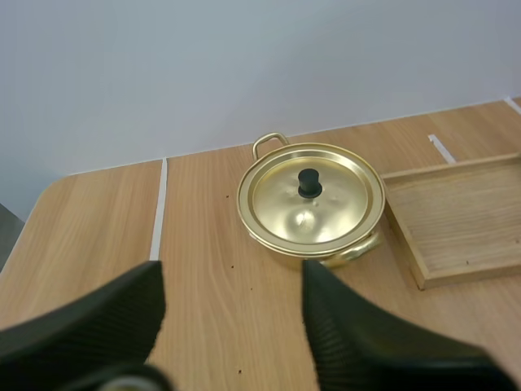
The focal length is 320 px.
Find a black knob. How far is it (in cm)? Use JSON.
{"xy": [308, 183], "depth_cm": 34.7}
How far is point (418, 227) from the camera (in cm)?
39.5
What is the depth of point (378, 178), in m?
0.369
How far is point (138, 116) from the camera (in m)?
0.494
